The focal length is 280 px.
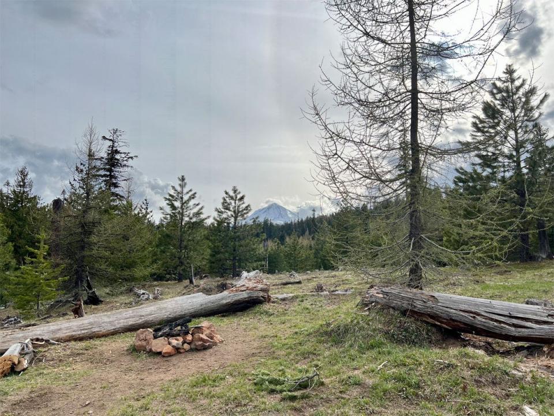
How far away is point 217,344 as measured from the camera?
7484 millimetres

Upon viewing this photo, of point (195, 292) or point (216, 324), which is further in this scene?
point (195, 292)

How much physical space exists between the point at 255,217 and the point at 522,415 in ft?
100

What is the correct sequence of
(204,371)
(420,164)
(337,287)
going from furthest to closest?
(337,287) > (420,164) > (204,371)

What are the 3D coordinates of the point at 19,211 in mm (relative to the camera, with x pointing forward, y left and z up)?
(25844, 23477, -343)

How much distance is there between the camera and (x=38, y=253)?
45.5ft

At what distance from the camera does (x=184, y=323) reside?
7.94 metres

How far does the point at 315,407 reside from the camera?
3.94 metres

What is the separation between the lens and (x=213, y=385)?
16.3 feet

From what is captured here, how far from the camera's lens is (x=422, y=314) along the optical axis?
246 inches

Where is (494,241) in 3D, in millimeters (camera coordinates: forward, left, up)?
(6324, -4855, -754)

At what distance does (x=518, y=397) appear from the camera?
12.1 ft

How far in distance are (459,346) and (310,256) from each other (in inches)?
1746

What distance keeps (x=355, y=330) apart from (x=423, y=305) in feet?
5.18

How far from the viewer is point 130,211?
2527 cm

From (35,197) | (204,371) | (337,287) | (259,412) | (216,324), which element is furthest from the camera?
(35,197)

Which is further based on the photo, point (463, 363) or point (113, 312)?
point (113, 312)

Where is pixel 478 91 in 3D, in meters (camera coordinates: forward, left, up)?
(6.89, -4.89, 2.83)

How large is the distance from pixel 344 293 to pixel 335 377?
8.77 meters

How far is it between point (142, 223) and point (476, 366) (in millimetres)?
26389

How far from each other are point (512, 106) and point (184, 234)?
28.8m

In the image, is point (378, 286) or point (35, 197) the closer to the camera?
point (378, 286)

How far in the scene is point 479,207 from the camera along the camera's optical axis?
679cm
